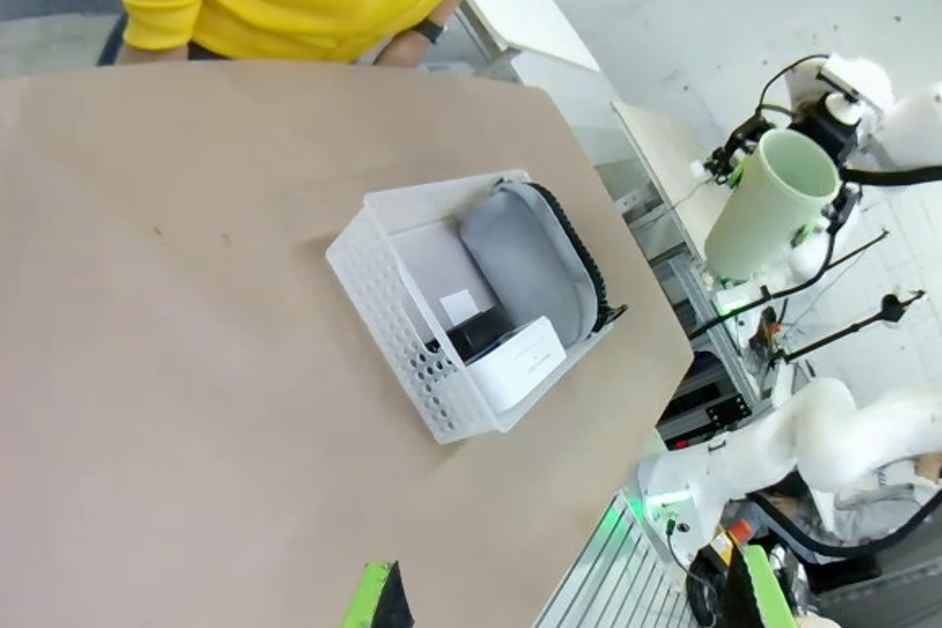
Q1. Does the grey pouch measure wider than 70 millimeters? (yes/no)
A1. yes

Q2. Answer down or up: on screen, which way is the grey pouch from the white perforated basket near 435,368?
A2. up

